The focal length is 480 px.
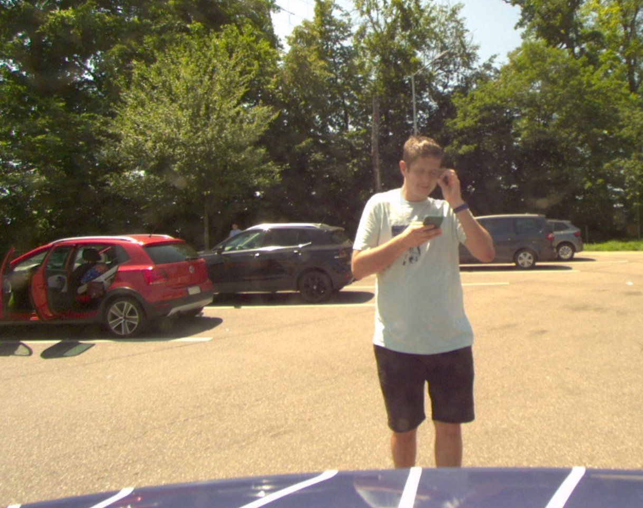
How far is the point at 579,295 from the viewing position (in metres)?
9.32

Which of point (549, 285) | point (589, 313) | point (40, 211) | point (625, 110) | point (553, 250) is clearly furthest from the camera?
point (625, 110)

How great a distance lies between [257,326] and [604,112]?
2685cm

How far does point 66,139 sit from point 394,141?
53.2 feet

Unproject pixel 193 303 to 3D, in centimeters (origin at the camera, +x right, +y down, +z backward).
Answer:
(-189, 76, -821)

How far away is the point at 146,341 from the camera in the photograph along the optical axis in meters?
8.05

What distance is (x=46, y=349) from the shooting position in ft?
26.5

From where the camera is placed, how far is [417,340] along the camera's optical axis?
2128 mm

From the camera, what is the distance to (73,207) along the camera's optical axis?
74.1 ft

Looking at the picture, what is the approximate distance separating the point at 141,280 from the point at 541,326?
5929 mm

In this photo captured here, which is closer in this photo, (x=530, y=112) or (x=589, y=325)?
(x=589, y=325)

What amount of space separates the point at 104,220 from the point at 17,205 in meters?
3.41

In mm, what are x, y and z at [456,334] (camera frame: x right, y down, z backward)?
(646, 378, -2189)

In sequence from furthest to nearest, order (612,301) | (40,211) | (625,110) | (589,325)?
1. (625,110)
2. (40,211)
3. (612,301)
4. (589,325)

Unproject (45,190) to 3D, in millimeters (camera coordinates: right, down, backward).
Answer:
(-10897, -2674, -22294)

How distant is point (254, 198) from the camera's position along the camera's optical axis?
2319 centimetres

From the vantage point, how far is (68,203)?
22056 millimetres

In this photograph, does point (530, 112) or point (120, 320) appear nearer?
point (120, 320)

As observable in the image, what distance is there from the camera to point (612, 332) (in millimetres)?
6304

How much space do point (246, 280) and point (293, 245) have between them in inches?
44.6

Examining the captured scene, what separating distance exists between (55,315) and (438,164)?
2325 cm

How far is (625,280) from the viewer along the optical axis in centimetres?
1120

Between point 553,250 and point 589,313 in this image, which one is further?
point 553,250
